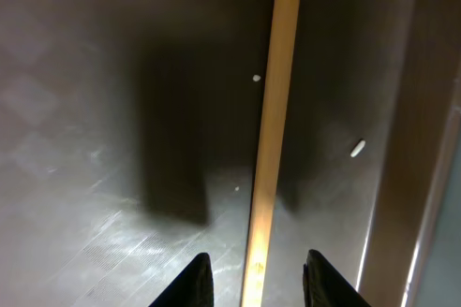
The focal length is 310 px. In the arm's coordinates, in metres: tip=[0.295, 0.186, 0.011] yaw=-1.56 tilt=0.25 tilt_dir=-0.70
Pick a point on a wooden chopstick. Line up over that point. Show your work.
Wooden chopstick: pixel (270, 140)
Going straight down, the gripper lands at: (244, 246)
Gap right in the picture ≈ 0.009 m
Gap up in the picture ≈ 0.041 m
Picture right, in the arm's axes = (cos(yaw), sin(yaw)) = (cos(-1.56), sin(-1.56)) = (0.011, -1.000)
Picture up, in the arm's axes = (-sin(yaw), cos(yaw)) = (1.000, 0.011)
Move = gap right * picture right + gap up * picture up = 0.009 * (0.011, -1.000) + 0.041 * (1.000, 0.011) = (0.041, -0.009) m
Goal = tip + move = (0.295, 0.186) + (0.041, -0.009) = (0.336, 0.177) m
Distance to move = sqrt(0.041^2 + (-0.009)^2) = 0.042 m
Already lined up (within 0.02 m)? 0.042 >= 0.02, so no
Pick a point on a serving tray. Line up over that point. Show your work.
Serving tray: pixel (69, 140)
Going straight down, the gripper lands at: (244, 246)
Gap right in the picture ≈ -0.056 m
Gap up in the picture ≈ 0.042 m
Picture right, in the arm's axes = (cos(yaw), sin(yaw)) = (cos(-1.56), sin(-1.56)) = (0.011, -1.000)
Picture up, in the arm's axes = (-sin(yaw), cos(yaw)) = (1.000, 0.011)
Move = gap right * picture right + gap up * picture up = -0.056 * (0.011, -1.000) + 0.042 * (1.000, 0.011) = (0.041, 0.056) m
Goal = tip + move = (0.295, 0.186) + (0.041, 0.056) = (0.336, 0.242) m
Distance to move = sqrt(0.041^2 + 0.056^2) = 0.069 m
Already lined up (within 0.02 m)? 0.069 >= 0.02, so no
